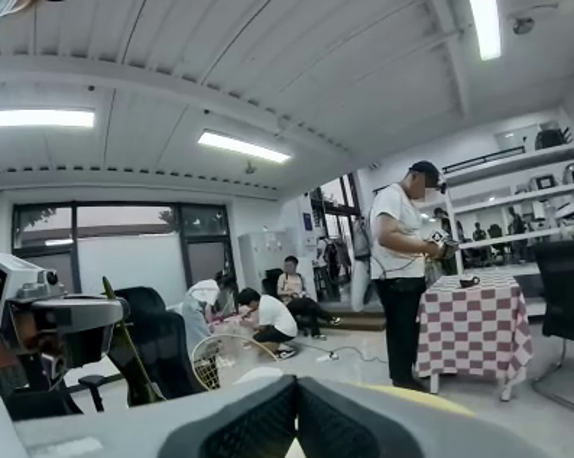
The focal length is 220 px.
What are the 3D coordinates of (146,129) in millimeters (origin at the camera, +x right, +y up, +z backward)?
(-1665, 1250, -2352)

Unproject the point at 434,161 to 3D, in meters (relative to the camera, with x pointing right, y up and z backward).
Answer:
(5.038, 2.515, -6.760)

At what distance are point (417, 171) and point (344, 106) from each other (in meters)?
1.709

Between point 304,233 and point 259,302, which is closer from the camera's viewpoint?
point 259,302

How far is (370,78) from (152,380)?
10.721ft

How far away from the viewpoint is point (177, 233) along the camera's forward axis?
3.867 m

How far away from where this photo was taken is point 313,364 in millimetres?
2137

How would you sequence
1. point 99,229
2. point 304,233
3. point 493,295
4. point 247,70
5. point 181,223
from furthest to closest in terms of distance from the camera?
point 304,233 → point 181,223 → point 99,229 → point 247,70 → point 493,295

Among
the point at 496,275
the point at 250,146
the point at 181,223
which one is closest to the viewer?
the point at 496,275

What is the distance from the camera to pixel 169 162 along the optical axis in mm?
3192

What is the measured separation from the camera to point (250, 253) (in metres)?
3.939

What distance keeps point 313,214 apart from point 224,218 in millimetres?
2437

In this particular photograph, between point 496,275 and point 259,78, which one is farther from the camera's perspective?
point 259,78

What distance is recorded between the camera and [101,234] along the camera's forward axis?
9.823ft

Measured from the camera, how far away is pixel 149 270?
336.9 centimetres

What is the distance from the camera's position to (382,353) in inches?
80.63

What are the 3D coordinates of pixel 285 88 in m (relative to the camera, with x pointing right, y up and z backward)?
(-0.021, 1.536, -2.262)

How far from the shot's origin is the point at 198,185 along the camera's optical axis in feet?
12.868

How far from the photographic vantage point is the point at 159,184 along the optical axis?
11.386 ft

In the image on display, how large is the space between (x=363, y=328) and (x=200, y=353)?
2.456 metres

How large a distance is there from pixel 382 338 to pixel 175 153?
3.841 metres

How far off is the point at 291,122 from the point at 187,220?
2.571 meters

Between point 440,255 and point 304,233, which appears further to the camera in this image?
point 304,233
